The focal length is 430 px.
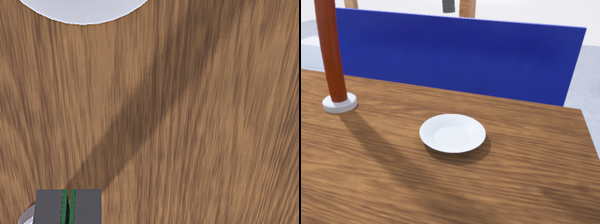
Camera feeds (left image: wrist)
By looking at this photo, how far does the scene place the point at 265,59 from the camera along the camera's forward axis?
45.9cm

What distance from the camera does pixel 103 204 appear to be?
0.524m

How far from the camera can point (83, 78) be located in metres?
0.417

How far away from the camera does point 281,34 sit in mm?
446

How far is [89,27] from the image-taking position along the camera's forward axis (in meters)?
0.388

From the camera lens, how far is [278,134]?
52.8cm

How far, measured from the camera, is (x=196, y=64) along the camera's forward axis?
441 millimetres

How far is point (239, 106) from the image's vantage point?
488mm
